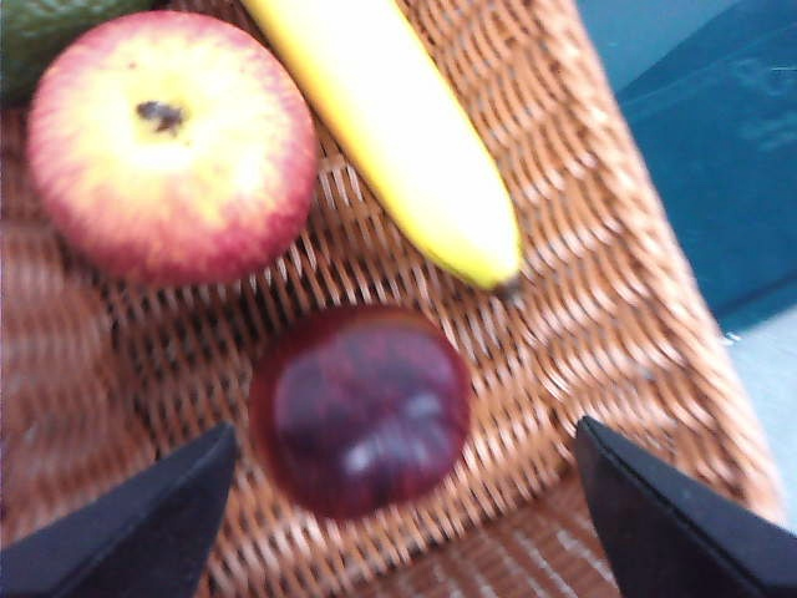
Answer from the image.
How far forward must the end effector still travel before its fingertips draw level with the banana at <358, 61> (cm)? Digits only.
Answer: 7.3
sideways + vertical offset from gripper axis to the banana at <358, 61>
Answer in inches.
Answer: left: 0.6, up: 3.1
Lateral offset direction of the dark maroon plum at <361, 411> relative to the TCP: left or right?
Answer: left
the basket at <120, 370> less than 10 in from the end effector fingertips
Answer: Yes
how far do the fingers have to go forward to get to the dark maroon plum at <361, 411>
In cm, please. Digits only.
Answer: 1.1
